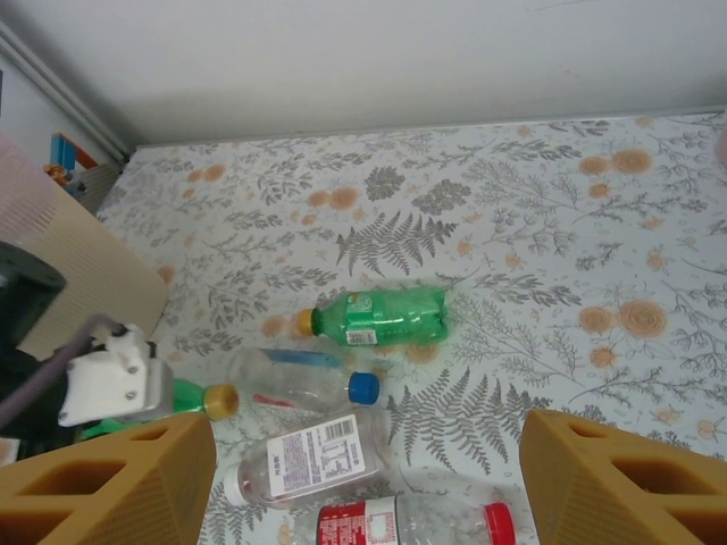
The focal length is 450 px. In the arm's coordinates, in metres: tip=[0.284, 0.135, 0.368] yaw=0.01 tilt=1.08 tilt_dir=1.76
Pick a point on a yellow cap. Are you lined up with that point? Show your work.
Yellow cap: at (219, 400)
Where the gripper would land if lowered straight down: (490, 532)
Offset right in the picture ≈ -0.227 m
Offset up in the picture ≈ 0.109 m
Picture right, in the arm's axes = (cos(yaw), sin(yaw)) = (cos(0.01), sin(0.01)) = (1.000, 0.010)
Picture up, in the arm's axes = (-sin(yaw), cos(yaw)) = (-0.010, 1.000)
Move = offset right × picture right + offset up × picture up = -0.227 × (1.000, 0.010) + 0.109 × (-0.010, 1.000) = (-0.228, 0.107) m
New position = tip + move = (0.284, 0.135) + (-0.228, 0.107) = (0.056, 0.242) m
Distance to move = √((-0.228)² + 0.107²) = 0.252 m
Lined up (within 0.02 m)? 0.252 ≥ 0.02, so no
